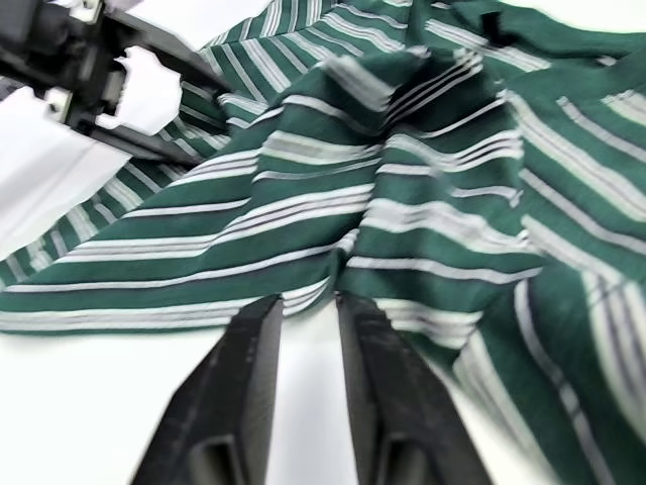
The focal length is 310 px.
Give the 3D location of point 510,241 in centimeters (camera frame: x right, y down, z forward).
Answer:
(8.5, -1.0, 13.7)

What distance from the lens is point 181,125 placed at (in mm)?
235

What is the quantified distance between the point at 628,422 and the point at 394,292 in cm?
8.6

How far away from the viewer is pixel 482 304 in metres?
0.127

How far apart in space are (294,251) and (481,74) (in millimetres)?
130

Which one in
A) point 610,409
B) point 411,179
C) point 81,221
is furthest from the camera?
point 81,221

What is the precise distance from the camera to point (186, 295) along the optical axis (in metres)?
0.169

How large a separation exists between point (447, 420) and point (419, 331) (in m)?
0.080

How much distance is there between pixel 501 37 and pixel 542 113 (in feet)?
0.284

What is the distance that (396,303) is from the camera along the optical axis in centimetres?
13.6

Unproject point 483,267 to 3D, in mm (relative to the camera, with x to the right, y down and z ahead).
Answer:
(70, 2, 131)

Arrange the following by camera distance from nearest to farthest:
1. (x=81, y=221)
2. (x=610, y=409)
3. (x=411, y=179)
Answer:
(x=610, y=409)
(x=411, y=179)
(x=81, y=221)

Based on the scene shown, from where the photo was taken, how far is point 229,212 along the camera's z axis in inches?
7.17

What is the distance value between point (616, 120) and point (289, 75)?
214mm

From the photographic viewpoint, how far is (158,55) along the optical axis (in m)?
0.196

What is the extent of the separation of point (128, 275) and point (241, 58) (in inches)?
8.02

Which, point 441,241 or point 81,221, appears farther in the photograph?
point 81,221

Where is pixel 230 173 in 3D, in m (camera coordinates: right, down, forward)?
(-0.055, -0.055, 0.186)

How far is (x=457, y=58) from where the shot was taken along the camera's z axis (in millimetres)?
153

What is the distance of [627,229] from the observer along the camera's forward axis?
138 mm

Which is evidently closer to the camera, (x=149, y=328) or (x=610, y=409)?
(x=610, y=409)

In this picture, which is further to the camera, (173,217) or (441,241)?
(173,217)

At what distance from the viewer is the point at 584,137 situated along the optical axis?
16.0 centimetres
